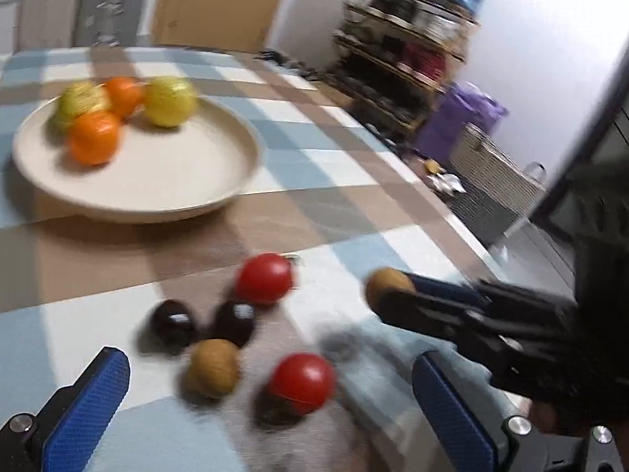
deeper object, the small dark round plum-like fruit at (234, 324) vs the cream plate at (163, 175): The cream plate
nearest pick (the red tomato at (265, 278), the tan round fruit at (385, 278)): The tan round fruit
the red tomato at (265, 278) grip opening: 3.5 cm
